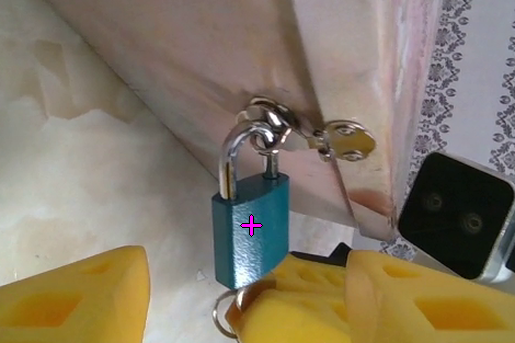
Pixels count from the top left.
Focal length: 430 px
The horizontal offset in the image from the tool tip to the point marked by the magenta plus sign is 0.1 cm right.
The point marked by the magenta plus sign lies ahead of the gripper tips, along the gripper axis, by 1.8 cm.
